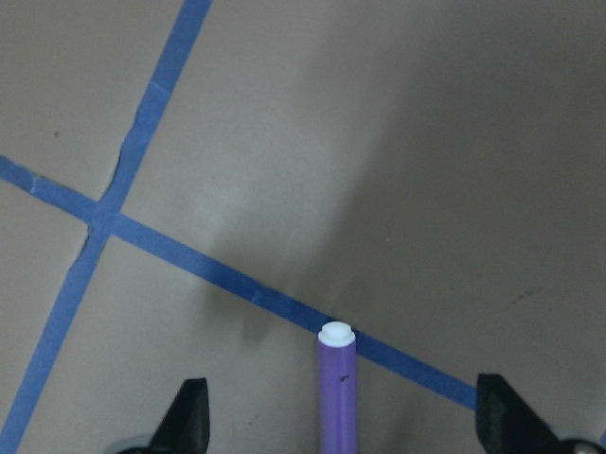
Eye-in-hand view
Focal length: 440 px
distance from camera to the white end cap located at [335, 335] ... 18.2 cm
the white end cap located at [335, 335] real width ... 1.5 cm
